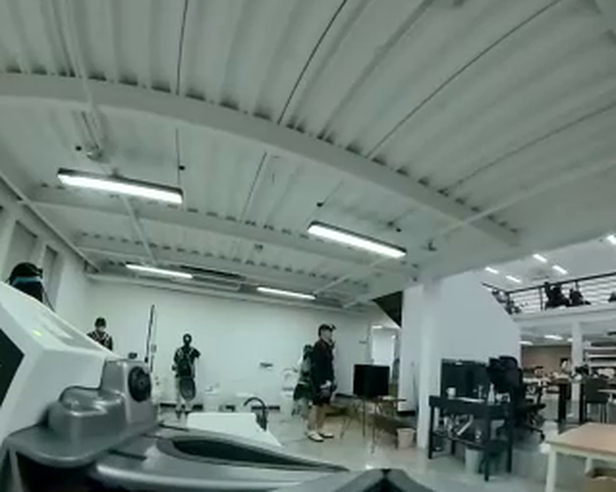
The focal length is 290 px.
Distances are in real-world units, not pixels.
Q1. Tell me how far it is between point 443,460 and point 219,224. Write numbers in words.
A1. Four hundred one centimetres.

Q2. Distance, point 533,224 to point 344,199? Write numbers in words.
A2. Two hundred seven centimetres.

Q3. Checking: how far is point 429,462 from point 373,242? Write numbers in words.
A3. Two hundred seventy-two centimetres.

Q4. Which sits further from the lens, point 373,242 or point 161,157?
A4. Point 373,242.

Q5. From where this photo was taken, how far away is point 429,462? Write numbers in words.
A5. Two hundred fifty-nine centimetres.

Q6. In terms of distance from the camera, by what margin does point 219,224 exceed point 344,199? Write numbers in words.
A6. Seventy-five centimetres.

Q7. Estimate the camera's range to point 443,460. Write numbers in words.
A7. Two hundred fifty-nine centimetres.

